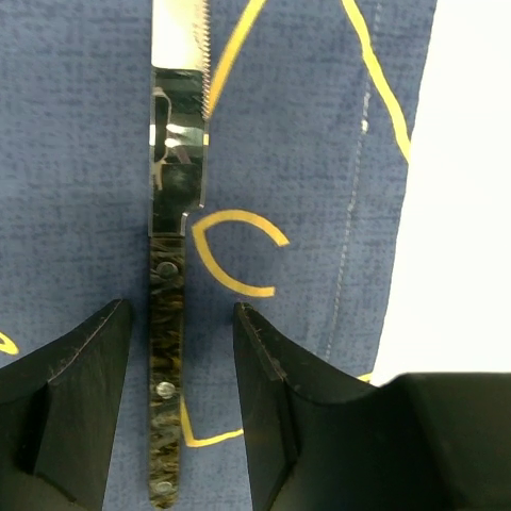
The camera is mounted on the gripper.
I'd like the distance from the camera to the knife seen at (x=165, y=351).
Roughly 149 mm.
